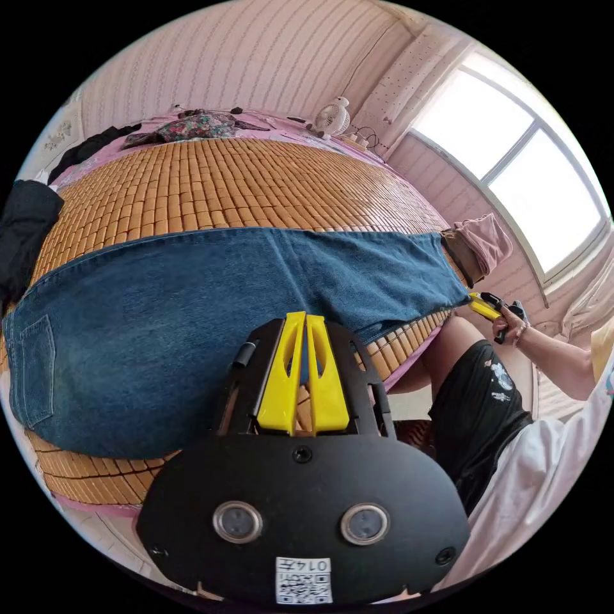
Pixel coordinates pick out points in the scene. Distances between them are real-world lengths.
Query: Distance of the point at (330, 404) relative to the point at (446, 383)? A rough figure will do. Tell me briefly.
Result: Roughly 411 mm.
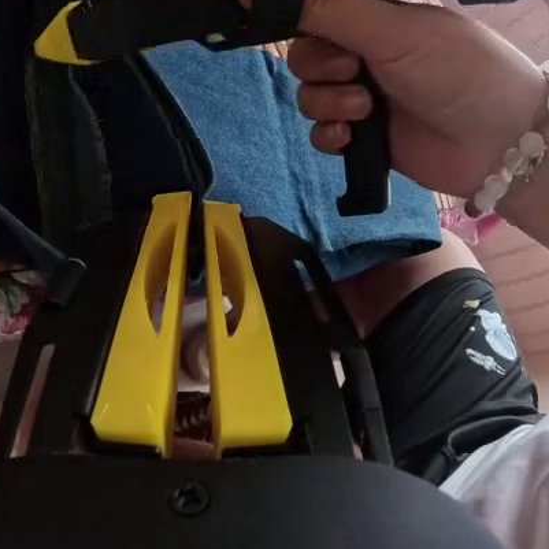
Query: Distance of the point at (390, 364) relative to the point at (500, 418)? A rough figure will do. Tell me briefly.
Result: Roughly 142 mm.
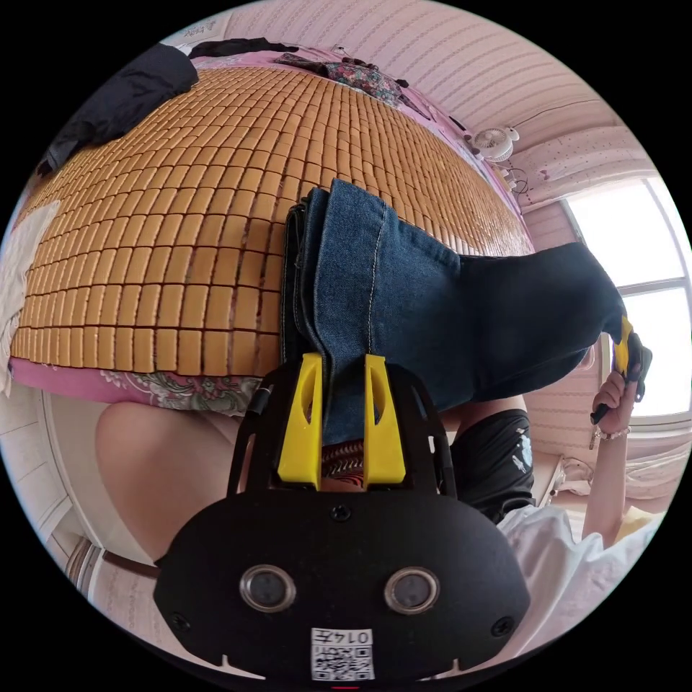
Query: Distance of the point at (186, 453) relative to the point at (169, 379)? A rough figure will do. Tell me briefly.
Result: Roughly 79 mm.
